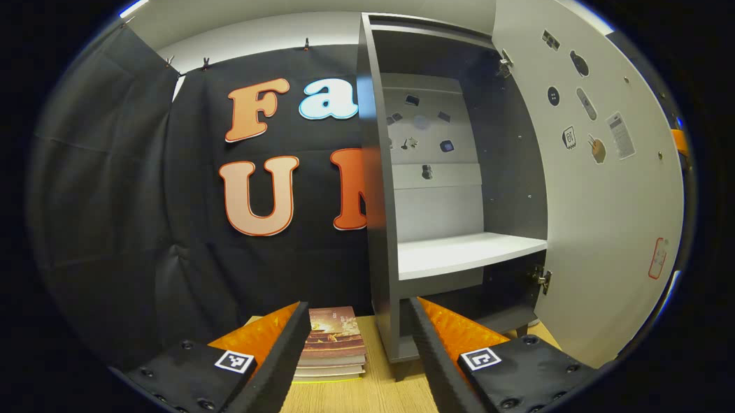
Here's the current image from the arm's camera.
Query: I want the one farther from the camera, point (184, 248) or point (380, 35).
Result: Point (184, 248) is deeper.
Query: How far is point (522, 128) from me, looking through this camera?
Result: Estimated at 40.7 cm.
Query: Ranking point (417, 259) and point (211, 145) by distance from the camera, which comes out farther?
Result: Point (211, 145), it's more distant.
